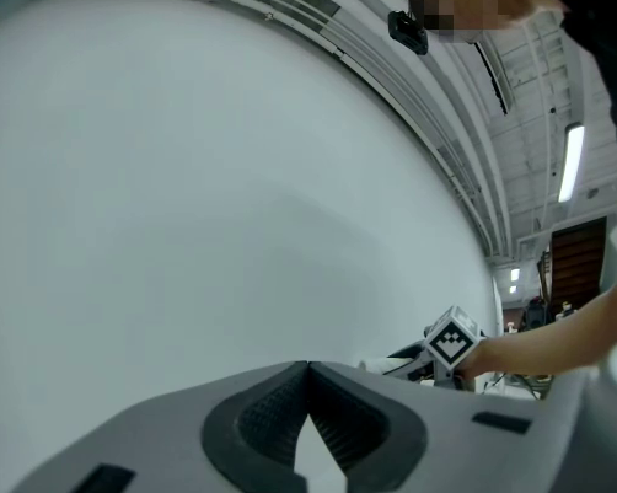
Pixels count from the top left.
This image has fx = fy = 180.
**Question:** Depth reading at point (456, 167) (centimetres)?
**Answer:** 145.8

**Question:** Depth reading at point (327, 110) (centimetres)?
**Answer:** 60.4

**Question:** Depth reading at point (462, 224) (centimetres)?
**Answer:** 162.2

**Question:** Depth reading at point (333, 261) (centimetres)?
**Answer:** 38.7

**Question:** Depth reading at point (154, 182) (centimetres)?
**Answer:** 22.8

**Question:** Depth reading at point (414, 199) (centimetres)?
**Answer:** 82.4

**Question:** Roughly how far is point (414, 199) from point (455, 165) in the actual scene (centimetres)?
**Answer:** 120.3

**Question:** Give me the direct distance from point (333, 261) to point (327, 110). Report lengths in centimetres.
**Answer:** 57.3

